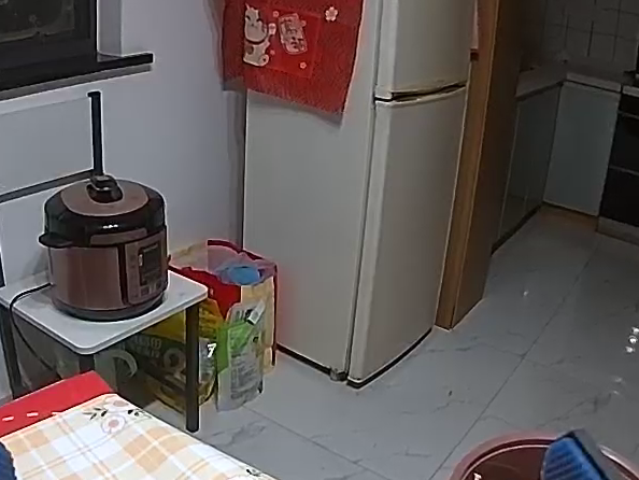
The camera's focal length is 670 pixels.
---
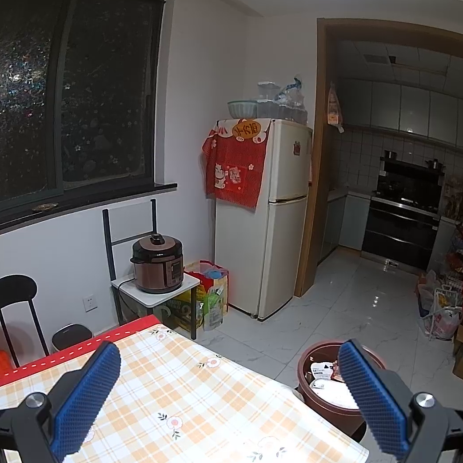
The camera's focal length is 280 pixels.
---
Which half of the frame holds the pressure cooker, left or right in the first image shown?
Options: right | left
left

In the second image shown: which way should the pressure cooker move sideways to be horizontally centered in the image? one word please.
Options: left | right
right

